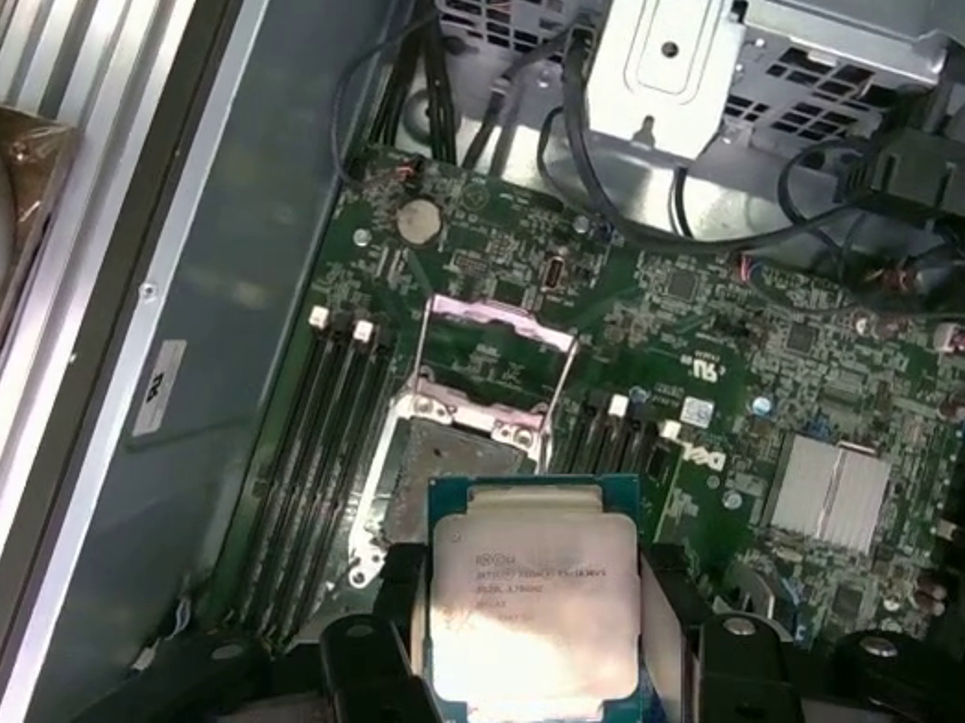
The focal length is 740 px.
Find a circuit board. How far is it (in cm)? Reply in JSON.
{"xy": [750, 391], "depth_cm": 32.8}
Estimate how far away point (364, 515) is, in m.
0.326
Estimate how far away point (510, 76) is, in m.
0.352
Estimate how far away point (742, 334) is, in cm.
32.6
